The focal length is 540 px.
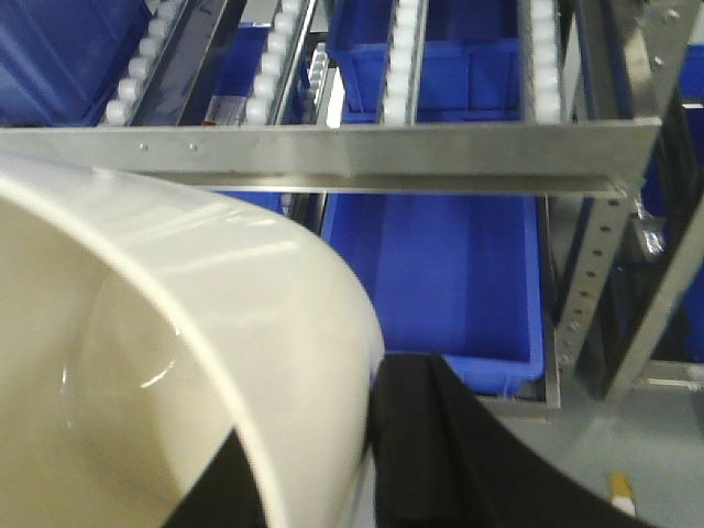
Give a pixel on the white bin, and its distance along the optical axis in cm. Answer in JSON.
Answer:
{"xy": [166, 364], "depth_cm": 17.9}

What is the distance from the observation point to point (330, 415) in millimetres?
91

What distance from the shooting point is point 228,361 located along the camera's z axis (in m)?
0.076

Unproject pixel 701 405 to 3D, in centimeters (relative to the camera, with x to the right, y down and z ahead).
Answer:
(63.3, 28.9, 99.1)

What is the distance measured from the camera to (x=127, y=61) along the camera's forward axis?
0.661 metres

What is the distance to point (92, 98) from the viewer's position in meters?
0.604

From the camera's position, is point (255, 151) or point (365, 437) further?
point (255, 151)

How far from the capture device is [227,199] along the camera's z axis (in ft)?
0.405

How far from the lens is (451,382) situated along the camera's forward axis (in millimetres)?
101

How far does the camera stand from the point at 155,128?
21.27 inches

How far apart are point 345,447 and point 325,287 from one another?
3.2 centimetres

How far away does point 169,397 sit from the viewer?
178 millimetres

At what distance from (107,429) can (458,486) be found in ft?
0.462

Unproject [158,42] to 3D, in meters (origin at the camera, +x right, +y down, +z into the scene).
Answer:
(-0.231, -0.245, 0.659)

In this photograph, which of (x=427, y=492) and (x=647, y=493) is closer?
(x=427, y=492)

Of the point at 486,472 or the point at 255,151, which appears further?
the point at 255,151

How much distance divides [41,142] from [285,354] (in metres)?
0.601

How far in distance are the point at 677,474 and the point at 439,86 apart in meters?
0.790
